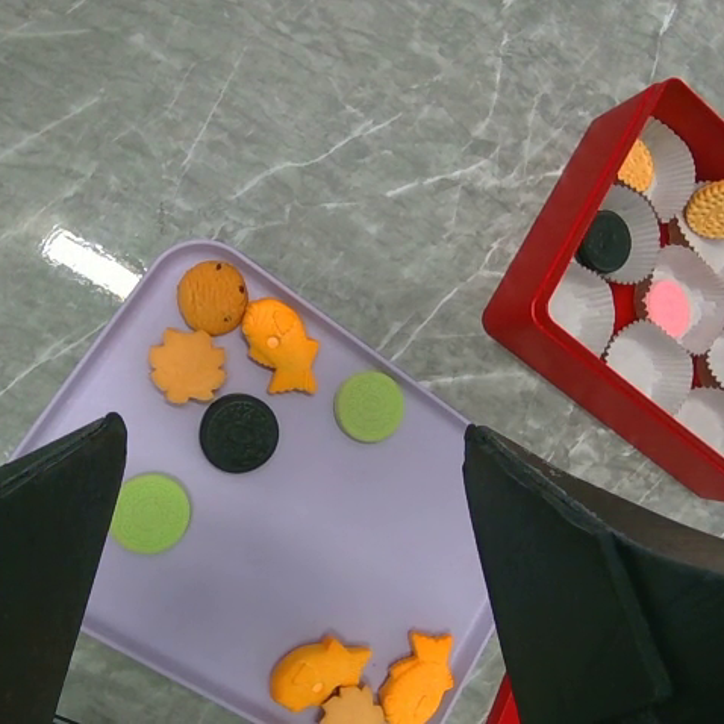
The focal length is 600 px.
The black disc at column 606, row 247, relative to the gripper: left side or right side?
right
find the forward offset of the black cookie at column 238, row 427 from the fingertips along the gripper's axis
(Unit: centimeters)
10.7 cm
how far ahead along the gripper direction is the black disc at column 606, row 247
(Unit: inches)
9.9 in
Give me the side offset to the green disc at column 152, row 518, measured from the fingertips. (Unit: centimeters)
8.6 cm left
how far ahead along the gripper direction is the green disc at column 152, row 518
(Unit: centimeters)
6.1 cm
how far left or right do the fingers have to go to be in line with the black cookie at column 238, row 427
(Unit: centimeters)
4.0 cm left
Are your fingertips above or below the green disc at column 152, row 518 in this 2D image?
above
